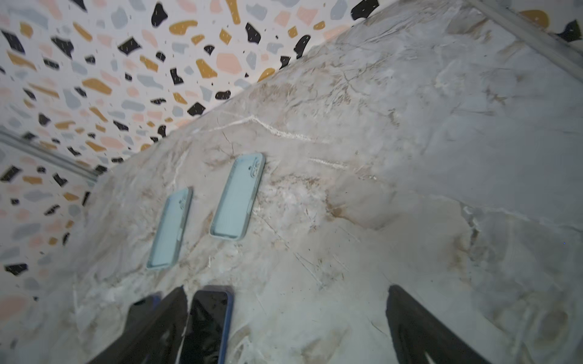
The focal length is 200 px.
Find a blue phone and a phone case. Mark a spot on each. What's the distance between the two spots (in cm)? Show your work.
Blue phone: at (211, 307), depth: about 27.9 cm
Phone case: at (229, 223), depth: about 34.3 cm
Offset across the image: about 9.6 cm
Depth offset = 34.3 - 27.9 = 6.4 cm
Straight-line distance = sqrt(offset across the image^2 + depth offset^2) = sqrt(9.6^2 + 6.4^2) = 11.5 cm
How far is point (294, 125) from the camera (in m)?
0.379
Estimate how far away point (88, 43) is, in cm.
46.2
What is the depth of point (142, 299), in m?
0.358
